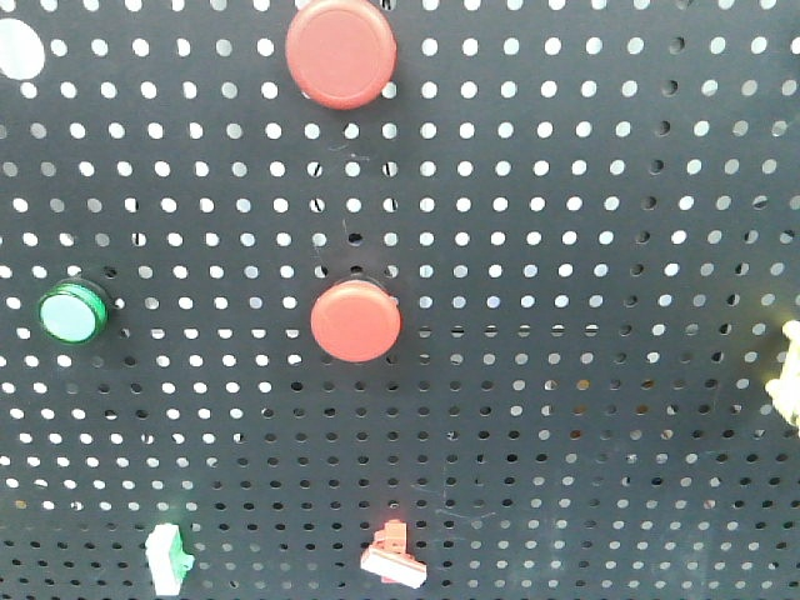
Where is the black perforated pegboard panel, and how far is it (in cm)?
(178, 204), 26.3 cm
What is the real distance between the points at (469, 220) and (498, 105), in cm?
4.9
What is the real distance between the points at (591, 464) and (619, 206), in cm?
14.4
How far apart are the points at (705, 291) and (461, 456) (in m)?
0.145
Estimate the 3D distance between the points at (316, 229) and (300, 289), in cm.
3.0
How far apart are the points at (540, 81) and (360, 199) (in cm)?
8.7
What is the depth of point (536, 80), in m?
0.243
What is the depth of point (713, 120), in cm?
25.0
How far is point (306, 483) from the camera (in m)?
0.334
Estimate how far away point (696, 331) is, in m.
0.295
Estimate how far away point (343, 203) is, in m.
0.263
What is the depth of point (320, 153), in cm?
25.5
